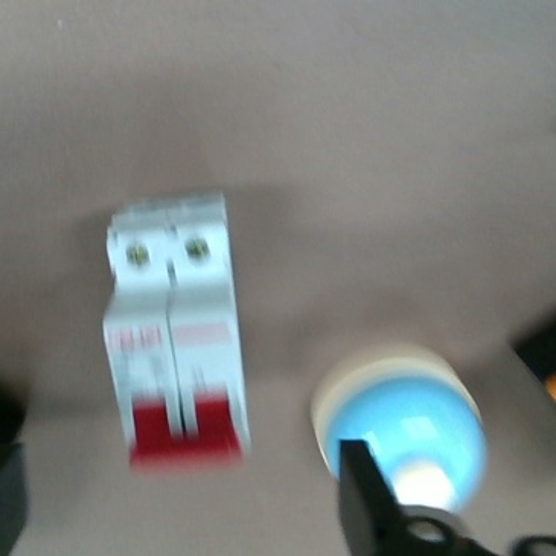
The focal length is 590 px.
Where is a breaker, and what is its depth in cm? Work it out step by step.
Location: (175, 332)
Endpoints: (104, 338), (237, 324)
Apparent size = √((237 - 104)² + (338 - 324)²) = 134 px
Actual size ≈ 3.6 cm
Depth = focal length × actual size / apparent size = 590 × 3.6 / 134 = 15.9 cm
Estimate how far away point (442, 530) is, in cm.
10.5
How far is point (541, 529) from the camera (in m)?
0.268
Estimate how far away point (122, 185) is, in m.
0.212
